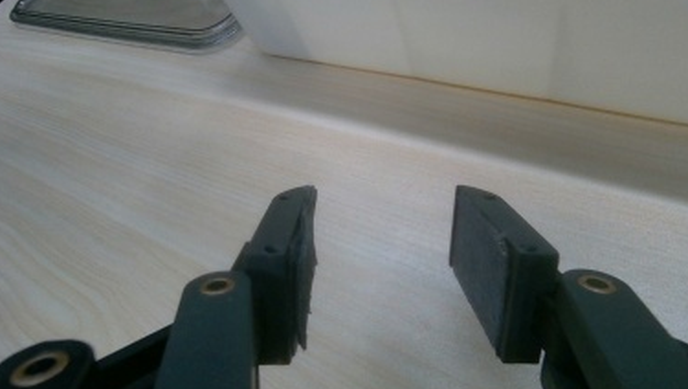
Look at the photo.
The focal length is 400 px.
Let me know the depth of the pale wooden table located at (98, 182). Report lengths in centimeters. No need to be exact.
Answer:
Close to 22 cm.
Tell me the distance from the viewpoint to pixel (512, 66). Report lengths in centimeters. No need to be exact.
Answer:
About 16 cm from the camera.
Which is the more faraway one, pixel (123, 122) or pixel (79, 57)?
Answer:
Pixel (79, 57), it's more distant.
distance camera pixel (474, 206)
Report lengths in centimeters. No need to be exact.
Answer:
That's 9 cm.
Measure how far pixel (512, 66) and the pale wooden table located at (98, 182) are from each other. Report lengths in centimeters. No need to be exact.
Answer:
~22 cm
